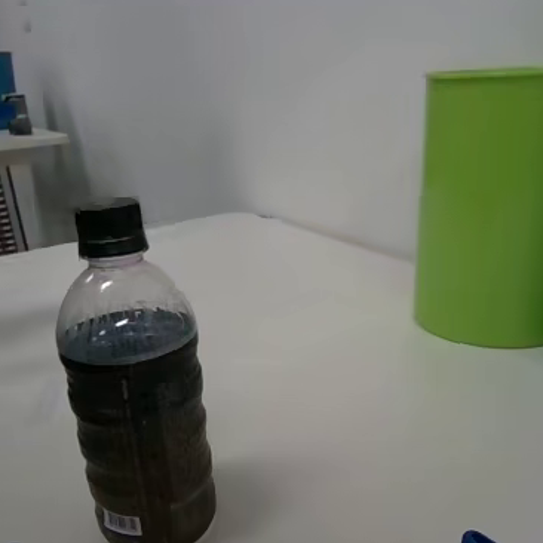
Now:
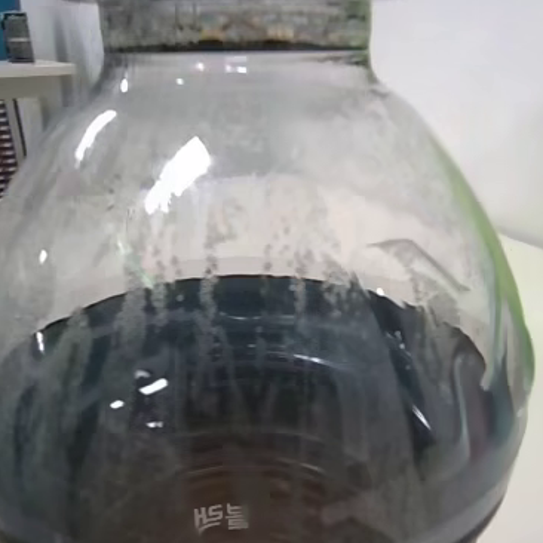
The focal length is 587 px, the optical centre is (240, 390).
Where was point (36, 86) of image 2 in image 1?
[33, 154]
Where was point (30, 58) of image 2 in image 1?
[28, 131]
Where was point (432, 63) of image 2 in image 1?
[335, 138]
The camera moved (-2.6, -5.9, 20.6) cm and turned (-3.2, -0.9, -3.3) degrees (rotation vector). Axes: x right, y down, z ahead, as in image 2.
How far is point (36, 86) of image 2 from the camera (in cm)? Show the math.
Match in image 1: (33, 154)
Lens distortion: small
Corrected for the turn = (33, 154) rotated by (3.2, 0.9, 3.3) degrees = (53, 105)
Disparity in y = 105 - 86 = 19 px
Pixels from centre = 105 - 390 = -285 px
Depth = (focal length × move down - pixels from centre × move ahead) / disparity = (587 × (-5.9) - (-285) × 20.6) / 19 = (-3463.3 - (-5871)) / 19 = 2407.7 / 19 = 126.7 cm
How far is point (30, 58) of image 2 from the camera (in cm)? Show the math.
Match in image 1: (28, 131)
Lens distortion: too large to triangulate
Depth by eye ≈ 126.0 cm
